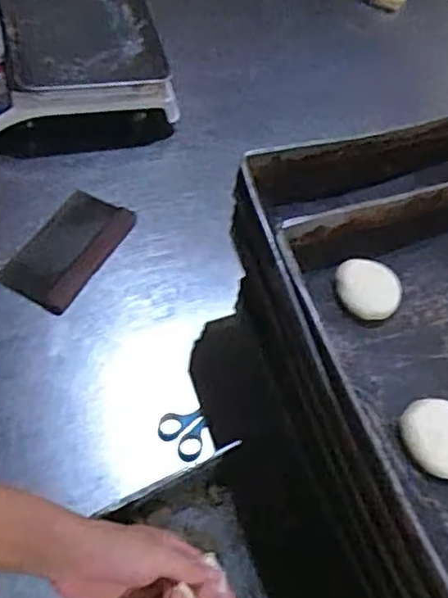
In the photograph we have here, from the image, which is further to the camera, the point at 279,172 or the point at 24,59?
the point at 24,59

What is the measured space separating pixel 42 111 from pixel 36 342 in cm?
36.3

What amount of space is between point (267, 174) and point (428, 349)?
261 mm

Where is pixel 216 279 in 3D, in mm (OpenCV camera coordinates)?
(-11, -28, 886)

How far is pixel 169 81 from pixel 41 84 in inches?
7.68

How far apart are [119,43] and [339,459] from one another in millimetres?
757

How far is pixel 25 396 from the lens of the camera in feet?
2.510

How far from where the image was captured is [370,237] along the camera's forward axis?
0.675 metres

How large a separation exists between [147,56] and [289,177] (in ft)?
1.418

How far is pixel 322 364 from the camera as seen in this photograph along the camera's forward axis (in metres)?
0.556

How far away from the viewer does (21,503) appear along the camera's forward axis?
0.480 metres

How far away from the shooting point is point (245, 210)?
64.9cm

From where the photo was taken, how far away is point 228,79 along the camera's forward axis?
3.645ft

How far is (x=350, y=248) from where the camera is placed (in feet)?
2.245

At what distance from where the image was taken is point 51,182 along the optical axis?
95.2 centimetres

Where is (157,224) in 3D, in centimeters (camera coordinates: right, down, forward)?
(-10.1, -11.3, 92.5)

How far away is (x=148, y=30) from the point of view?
1026 mm

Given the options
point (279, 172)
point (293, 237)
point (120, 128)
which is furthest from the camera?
point (120, 128)

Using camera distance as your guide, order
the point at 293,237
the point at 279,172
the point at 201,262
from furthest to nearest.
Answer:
1. the point at 201,262
2. the point at 279,172
3. the point at 293,237

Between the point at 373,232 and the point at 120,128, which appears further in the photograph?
the point at 120,128

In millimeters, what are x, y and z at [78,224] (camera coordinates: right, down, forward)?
(-218, -112, 912)

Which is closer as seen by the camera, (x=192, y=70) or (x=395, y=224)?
(x=395, y=224)

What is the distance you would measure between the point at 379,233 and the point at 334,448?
9.47 inches
